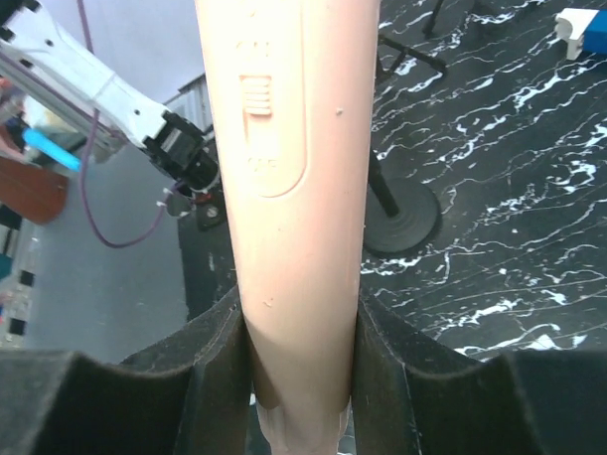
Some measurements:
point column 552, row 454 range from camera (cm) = 3
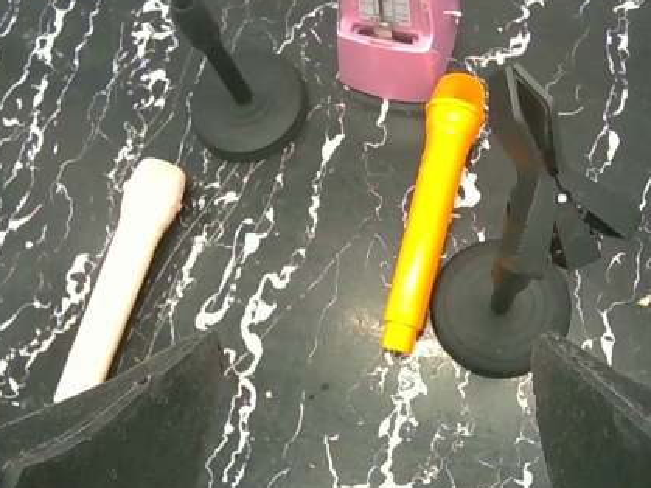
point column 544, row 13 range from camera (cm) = 55
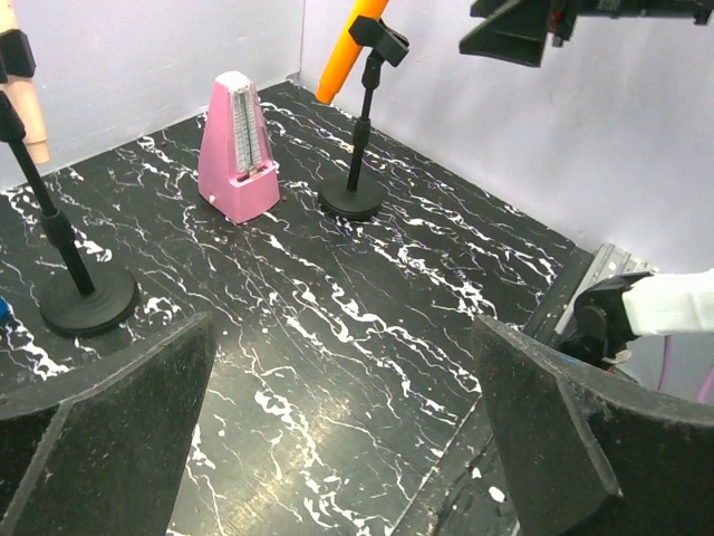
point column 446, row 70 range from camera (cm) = 78
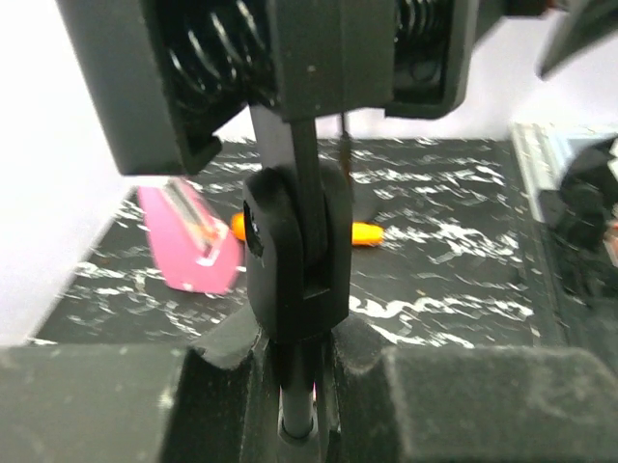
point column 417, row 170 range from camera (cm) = 69
